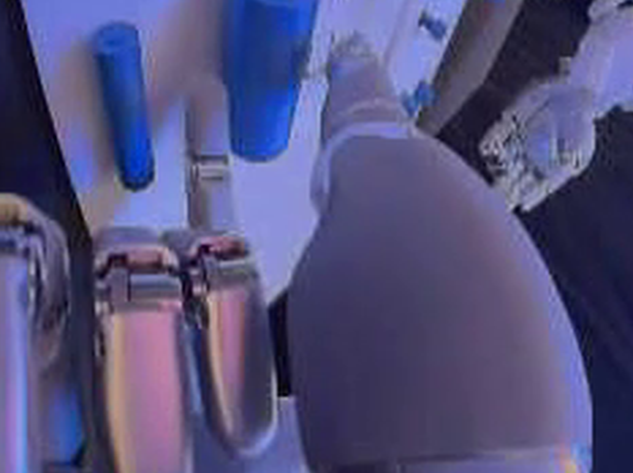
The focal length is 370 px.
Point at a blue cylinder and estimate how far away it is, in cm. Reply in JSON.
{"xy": [273, 9], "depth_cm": 11.2}
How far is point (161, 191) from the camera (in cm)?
16.7
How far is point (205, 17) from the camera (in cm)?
13.1
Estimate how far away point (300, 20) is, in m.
0.12
